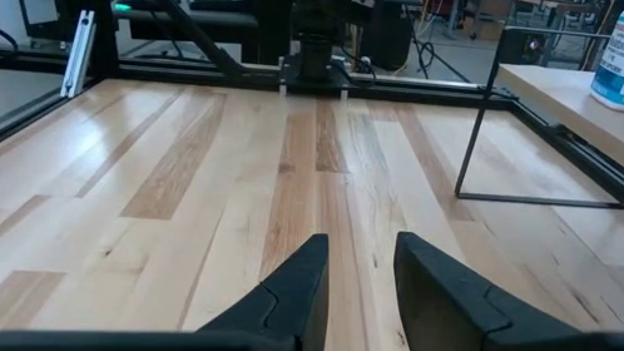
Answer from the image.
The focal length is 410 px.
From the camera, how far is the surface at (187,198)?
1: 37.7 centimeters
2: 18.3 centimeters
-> 1
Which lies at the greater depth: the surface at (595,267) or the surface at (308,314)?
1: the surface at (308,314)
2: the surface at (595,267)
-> 2
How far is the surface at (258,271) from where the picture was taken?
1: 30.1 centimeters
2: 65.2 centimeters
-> 1
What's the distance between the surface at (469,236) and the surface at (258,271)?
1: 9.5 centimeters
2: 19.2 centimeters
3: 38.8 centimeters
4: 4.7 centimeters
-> 2
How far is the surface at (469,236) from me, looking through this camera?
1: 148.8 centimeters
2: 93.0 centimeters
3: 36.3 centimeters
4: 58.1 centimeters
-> 3
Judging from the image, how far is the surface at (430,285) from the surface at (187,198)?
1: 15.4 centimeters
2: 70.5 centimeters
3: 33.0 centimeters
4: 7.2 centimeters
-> 3
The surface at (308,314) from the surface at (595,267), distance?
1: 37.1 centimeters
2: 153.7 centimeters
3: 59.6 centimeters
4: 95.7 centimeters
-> 1
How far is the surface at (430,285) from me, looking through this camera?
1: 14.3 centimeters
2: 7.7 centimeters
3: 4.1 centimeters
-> 2
